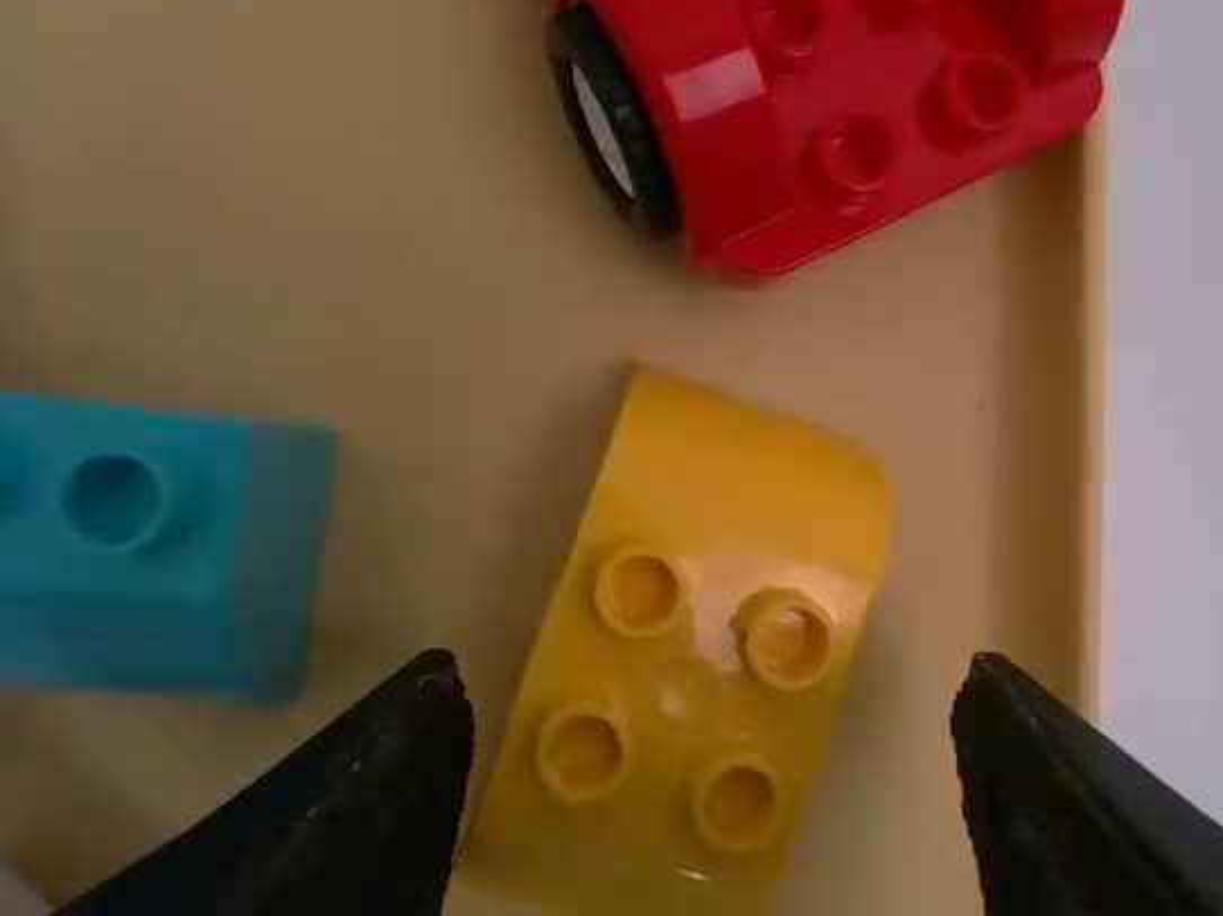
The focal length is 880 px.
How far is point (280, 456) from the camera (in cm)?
8.9
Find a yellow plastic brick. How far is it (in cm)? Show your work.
Position in the image: (687, 682)
Edge pixels: (543, 620), (832, 725)
Apparent size = √((832 − 543)² + (725 − 620)²) = 307 px
True size ≈ 3.2 cm
Distance = focal length × true size / apparent size = 880 × 3.2 / 307 = 9.2 cm
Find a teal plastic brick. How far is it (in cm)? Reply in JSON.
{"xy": [154, 544], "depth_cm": 7.6}
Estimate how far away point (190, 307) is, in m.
0.107
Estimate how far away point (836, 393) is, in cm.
11.6
